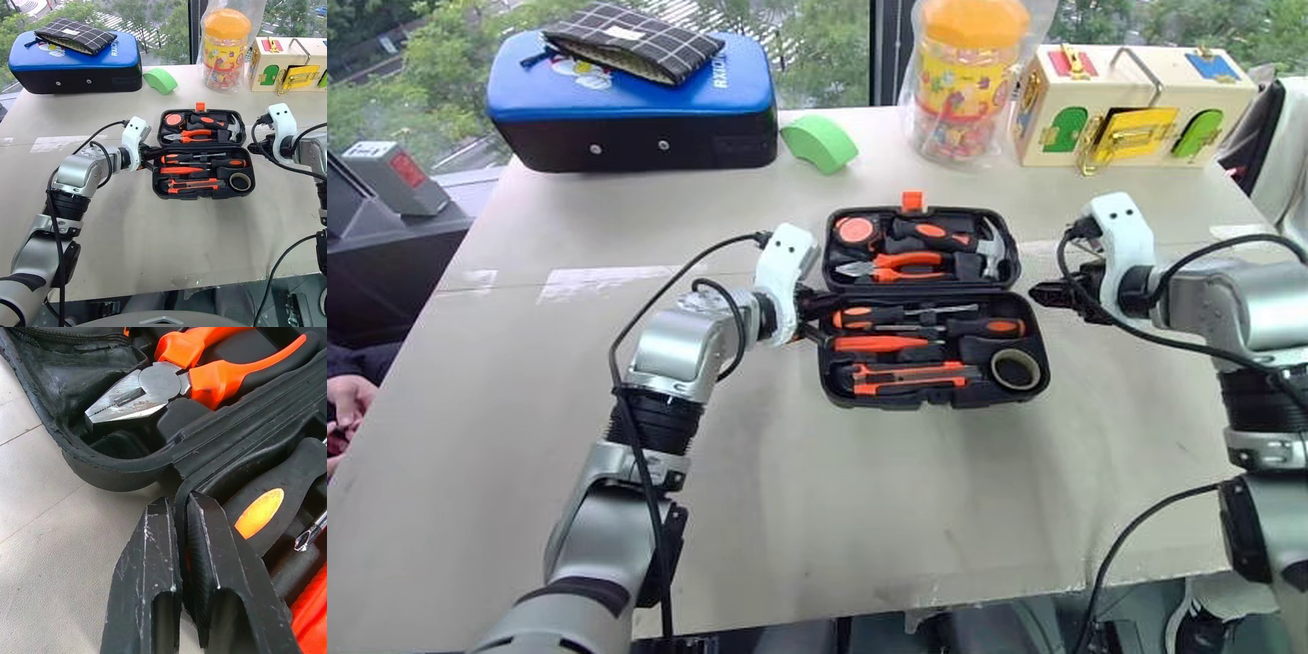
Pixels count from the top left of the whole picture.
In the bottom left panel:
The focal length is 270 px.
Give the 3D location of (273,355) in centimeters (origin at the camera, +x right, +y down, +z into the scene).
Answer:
(5.5, -6.7, 13.4)

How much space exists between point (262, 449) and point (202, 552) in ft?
0.195

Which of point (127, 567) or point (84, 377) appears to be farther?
point (84, 377)

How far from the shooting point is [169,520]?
3.10 inches

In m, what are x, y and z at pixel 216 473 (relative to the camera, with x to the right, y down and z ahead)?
(0.019, -0.006, 0.099)

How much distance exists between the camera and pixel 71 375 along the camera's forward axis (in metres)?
0.112

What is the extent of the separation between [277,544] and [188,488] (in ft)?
0.160

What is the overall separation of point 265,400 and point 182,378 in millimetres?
36

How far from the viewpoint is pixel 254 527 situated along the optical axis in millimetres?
95

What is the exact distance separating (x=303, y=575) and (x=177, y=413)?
0.080 metres

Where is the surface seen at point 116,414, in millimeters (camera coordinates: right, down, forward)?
(-18, -30, 104)

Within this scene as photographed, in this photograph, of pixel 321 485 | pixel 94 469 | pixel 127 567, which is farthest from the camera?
pixel 321 485

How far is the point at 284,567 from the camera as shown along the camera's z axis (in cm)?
10.7

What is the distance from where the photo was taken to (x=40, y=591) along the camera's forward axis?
0.320 feet

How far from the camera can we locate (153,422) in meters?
0.110

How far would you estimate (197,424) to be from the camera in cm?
10.3

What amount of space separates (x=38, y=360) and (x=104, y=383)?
3.0 centimetres

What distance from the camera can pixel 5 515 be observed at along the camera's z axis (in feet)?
0.349

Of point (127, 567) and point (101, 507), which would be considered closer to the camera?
point (127, 567)

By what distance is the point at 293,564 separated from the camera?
4.22 inches

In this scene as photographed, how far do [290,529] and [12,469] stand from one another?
0.404 ft

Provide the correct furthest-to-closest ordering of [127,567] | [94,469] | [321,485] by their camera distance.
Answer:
[321,485] → [94,469] → [127,567]

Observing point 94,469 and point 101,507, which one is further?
point 101,507
